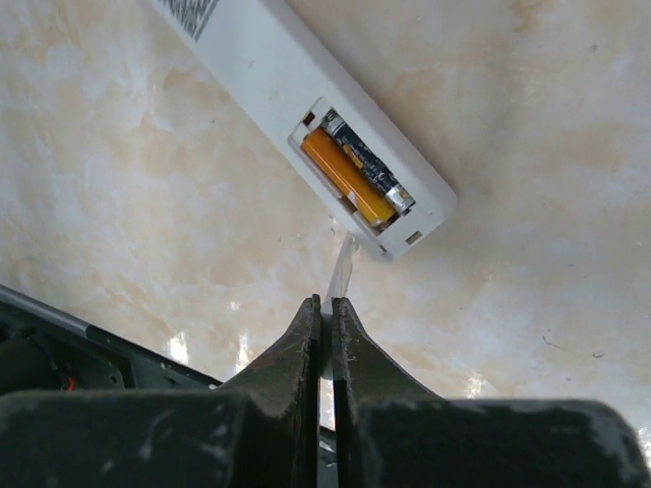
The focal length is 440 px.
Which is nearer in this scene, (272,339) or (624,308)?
(624,308)

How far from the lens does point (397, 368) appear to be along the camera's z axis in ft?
0.287

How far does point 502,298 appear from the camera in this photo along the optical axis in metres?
0.168

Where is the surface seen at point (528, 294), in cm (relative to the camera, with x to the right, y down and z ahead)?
(7.6, 1.9, 16.2)

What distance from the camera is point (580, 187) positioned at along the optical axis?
142 millimetres

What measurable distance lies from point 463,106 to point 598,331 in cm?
9.5

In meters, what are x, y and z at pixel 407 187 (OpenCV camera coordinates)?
(0.028, -0.019, 0.150)

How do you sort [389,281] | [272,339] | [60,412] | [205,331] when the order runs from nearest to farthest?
1. [60,412]
2. [389,281]
3. [272,339]
4. [205,331]

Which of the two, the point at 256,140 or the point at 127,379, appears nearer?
the point at 256,140

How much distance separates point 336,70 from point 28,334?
1.140 ft

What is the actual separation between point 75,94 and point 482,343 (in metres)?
0.252

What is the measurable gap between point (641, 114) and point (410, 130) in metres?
0.073

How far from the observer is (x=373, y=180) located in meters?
0.157

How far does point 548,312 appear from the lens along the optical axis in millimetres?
161

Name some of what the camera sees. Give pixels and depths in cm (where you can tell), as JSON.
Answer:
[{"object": "battery cover", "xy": [342, 266]}, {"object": "remote control", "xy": [265, 71], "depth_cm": 16.2}]

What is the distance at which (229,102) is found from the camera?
0.201 meters

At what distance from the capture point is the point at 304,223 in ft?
0.666

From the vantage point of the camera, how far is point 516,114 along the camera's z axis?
0.144 m
